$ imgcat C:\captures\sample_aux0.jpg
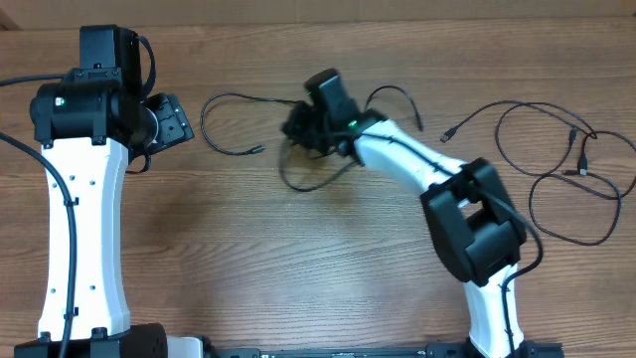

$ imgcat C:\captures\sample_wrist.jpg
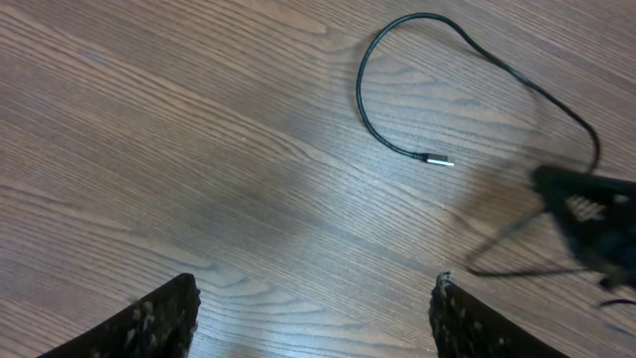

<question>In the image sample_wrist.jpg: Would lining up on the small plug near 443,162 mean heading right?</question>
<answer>yes</answer>
